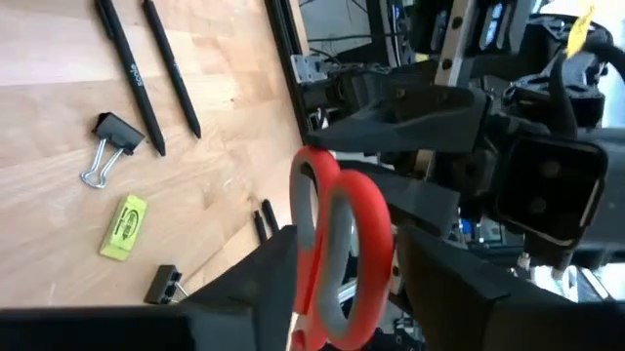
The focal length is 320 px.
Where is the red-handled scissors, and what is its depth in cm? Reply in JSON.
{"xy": [353, 205], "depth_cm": 10.4}
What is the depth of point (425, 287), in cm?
8.3
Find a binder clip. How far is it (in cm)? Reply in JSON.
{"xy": [115, 133], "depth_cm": 24.1}
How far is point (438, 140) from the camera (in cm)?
15.1
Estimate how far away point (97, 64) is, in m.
0.245
